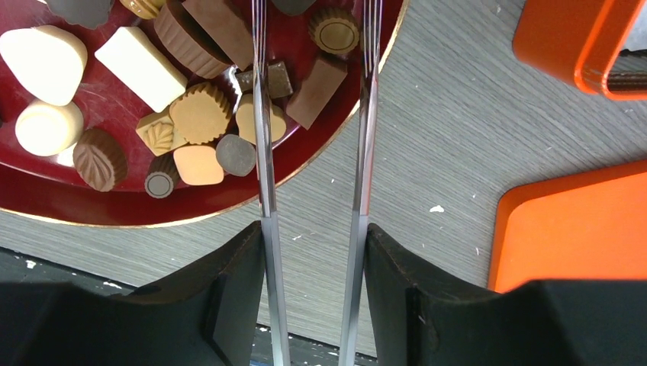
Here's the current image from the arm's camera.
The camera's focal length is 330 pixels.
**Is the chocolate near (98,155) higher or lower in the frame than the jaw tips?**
higher

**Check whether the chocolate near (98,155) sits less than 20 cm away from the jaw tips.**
yes

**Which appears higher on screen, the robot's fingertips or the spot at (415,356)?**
the robot's fingertips

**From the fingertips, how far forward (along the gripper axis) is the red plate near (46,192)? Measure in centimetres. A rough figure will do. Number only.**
4

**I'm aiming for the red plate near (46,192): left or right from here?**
left

